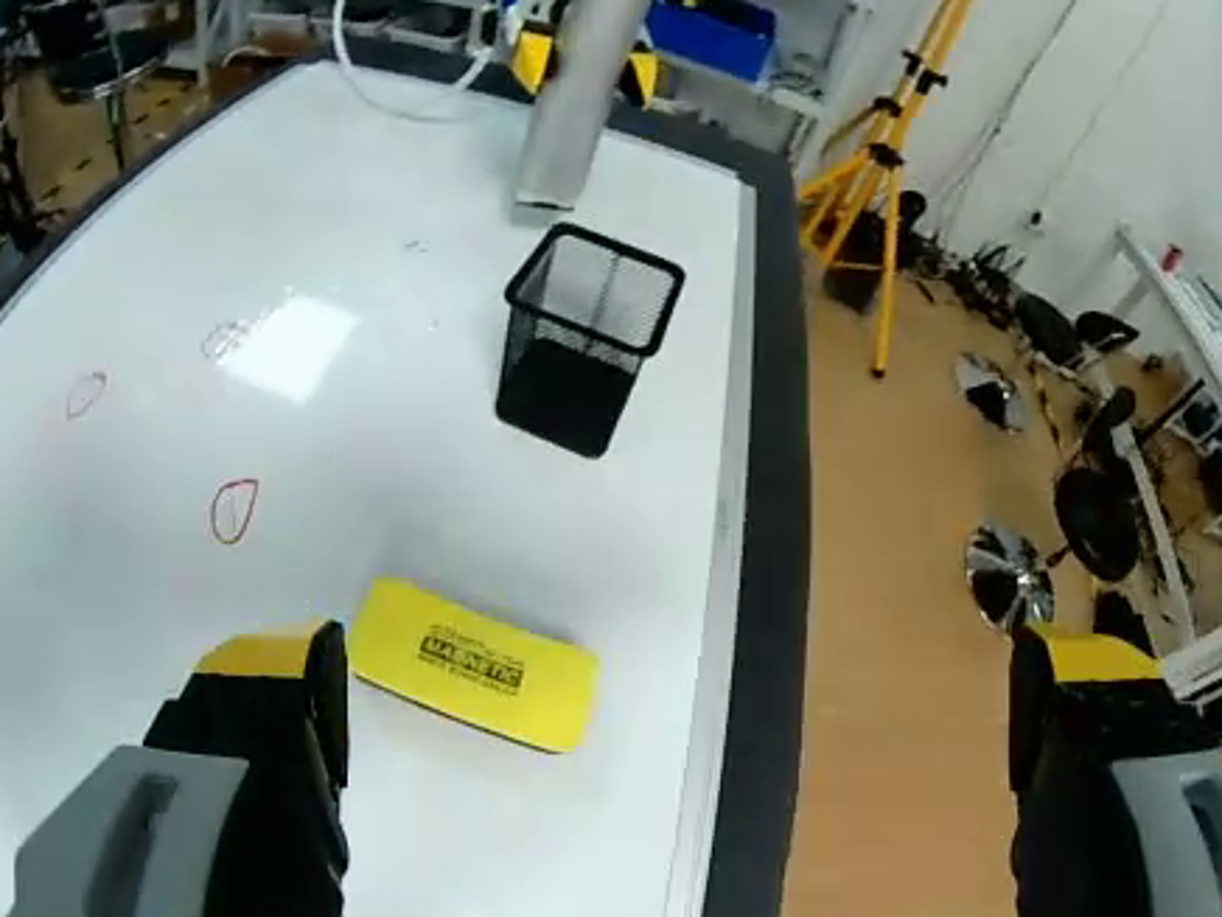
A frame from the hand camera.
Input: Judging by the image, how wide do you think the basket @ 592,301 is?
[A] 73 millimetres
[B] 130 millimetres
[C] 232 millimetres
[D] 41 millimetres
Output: [A]
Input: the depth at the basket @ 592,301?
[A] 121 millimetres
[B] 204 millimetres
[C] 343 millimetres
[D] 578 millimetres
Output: [C]
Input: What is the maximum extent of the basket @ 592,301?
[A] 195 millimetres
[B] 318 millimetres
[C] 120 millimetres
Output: [C]
